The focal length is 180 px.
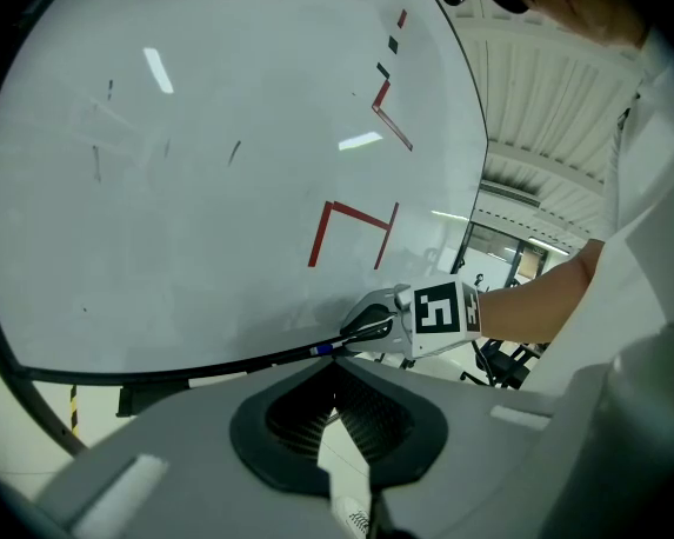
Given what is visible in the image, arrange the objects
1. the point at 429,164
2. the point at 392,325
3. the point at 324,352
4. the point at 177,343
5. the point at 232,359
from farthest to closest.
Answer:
the point at 429,164 > the point at 324,352 > the point at 392,325 > the point at 232,359 > the point at 177,343

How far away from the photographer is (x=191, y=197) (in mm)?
111

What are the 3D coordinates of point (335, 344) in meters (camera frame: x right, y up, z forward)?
(-0.002, -0.133, 0.302)

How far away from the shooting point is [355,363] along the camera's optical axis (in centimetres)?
9.9

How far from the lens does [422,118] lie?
24.9cm

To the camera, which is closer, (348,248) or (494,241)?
(348,248)

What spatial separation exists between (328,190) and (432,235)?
1.203 ft

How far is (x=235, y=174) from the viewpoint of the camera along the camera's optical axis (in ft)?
0.419

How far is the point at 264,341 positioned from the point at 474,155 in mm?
860

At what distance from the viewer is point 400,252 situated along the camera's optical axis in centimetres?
35.6

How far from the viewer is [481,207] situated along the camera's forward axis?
10.685 feet

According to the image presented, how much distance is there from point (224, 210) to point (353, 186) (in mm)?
152

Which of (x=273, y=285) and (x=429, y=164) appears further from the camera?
(x=429, y=164)

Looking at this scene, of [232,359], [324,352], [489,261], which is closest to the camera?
[232,359]

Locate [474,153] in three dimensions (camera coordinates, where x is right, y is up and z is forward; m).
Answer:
(0.514, 0.437, 0.498)

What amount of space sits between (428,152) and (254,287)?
15.41 inches

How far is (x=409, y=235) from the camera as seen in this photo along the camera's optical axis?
0.358 m

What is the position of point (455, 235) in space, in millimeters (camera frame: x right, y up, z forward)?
(465, 133, 616)

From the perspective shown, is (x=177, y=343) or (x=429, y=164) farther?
(x=429, y=164)

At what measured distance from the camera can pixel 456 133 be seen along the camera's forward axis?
1.165 ft

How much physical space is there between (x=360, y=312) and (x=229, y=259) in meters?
0.204

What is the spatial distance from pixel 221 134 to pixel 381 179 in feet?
0.684

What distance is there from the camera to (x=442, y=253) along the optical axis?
1.870 feet
